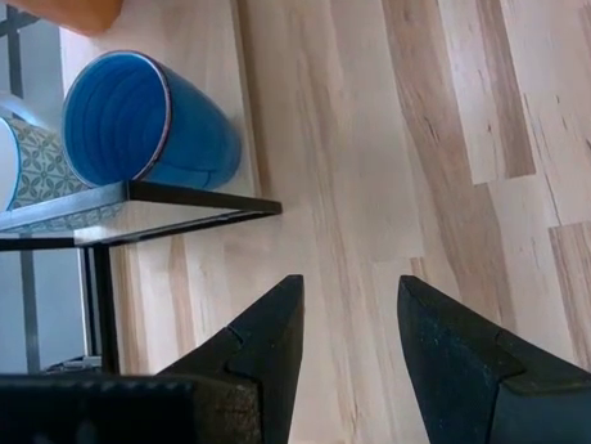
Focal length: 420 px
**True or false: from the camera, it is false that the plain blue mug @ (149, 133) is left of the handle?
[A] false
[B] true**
B

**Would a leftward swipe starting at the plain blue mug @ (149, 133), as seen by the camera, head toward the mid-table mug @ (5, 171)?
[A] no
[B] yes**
B

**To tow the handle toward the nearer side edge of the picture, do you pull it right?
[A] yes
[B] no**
B

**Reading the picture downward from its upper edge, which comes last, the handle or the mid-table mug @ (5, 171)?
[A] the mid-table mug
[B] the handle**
A

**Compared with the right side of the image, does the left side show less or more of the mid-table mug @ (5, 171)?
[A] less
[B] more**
B

